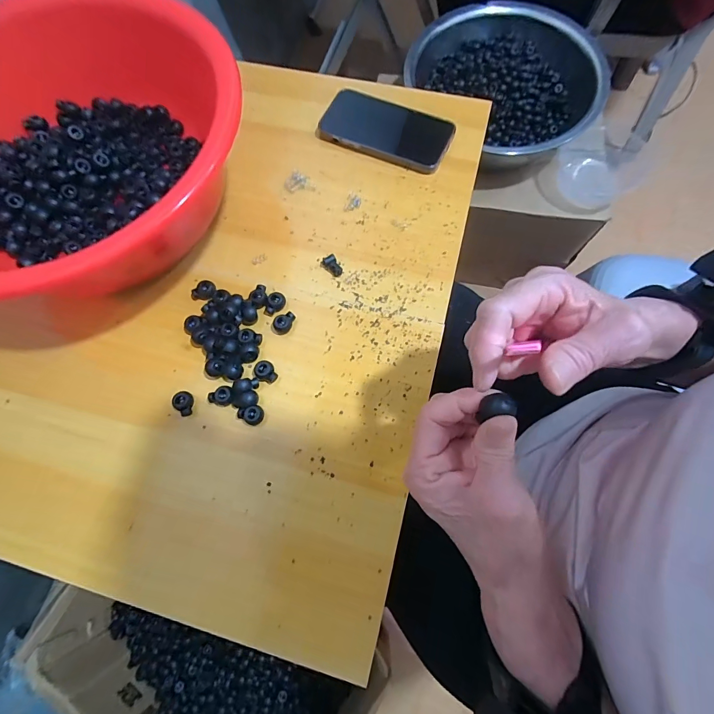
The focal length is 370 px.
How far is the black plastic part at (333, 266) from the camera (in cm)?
37.4
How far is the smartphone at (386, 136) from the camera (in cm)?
42.8
